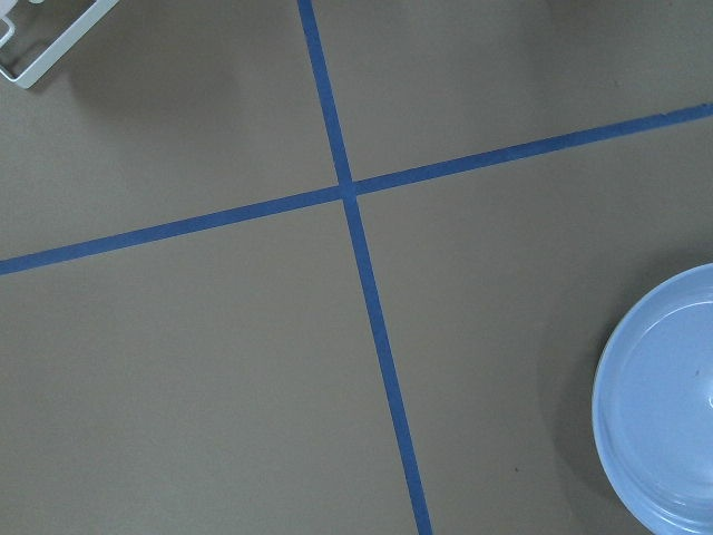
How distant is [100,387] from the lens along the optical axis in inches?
14.37

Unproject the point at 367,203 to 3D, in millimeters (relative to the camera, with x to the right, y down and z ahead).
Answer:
(7, -48, 369)

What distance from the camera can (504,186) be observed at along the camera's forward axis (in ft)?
1.22

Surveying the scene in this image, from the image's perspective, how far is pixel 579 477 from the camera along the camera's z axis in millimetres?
373

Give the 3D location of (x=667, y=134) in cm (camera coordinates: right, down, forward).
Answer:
(22.4, -9.8, 37.2)

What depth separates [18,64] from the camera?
0.36 metres

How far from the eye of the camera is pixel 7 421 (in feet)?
1.19

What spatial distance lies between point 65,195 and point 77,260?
0.05 m

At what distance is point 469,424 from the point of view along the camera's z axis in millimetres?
370

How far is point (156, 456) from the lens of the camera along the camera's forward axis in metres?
0.37

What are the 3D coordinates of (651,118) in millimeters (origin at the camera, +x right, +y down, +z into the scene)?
(212, -109, 372)

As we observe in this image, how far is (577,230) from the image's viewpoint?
1.220 feet

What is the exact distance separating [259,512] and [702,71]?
44.9 cm

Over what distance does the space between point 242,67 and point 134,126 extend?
8.7 centimetres

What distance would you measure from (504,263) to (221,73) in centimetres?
24.2

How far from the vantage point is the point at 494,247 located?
37.0 centimetres

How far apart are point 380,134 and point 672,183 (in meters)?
0.21

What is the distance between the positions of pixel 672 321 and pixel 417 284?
0.18 meters
